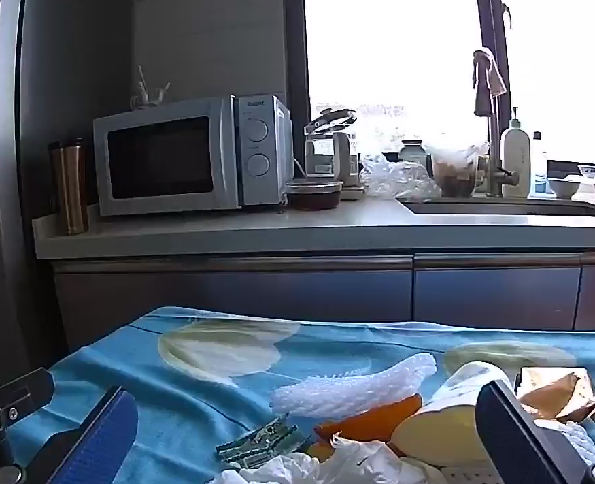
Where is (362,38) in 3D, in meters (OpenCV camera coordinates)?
(0.213, -0.680, 1.264)

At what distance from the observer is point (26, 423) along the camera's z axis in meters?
0.283

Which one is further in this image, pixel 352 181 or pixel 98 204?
pixel 352 181

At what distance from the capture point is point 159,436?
28.7 cm

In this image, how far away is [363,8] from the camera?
1242mm

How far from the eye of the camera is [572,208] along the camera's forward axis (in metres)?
1.017

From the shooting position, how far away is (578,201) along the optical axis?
1.066 m

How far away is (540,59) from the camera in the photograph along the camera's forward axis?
120.9 centimetres

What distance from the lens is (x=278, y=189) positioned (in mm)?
904

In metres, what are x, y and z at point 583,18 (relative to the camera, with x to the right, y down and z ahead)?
(1.071, -0.880, 1.146)

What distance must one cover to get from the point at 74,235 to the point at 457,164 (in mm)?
969

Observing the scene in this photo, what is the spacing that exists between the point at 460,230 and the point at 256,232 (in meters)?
0.346

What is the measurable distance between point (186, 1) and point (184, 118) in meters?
0.608

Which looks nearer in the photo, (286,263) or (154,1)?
(286,263)

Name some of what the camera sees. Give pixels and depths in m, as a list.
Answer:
- kitchen counter [370,228]: 0.689 m
- microwave [193,156]: 0.874 m
- brown wrapper [560,391]: 0.274 m

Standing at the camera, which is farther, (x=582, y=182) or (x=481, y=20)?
(x=481, y=20)

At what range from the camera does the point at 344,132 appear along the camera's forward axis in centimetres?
105.9

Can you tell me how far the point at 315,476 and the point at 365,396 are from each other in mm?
69
